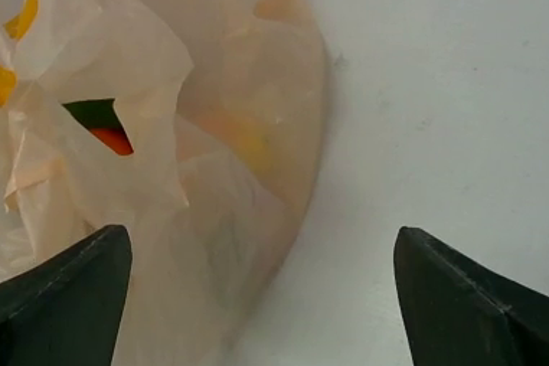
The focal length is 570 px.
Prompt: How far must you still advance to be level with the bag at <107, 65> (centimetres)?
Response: 15.1 centimetres

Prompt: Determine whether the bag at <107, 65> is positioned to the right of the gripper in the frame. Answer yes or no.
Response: No

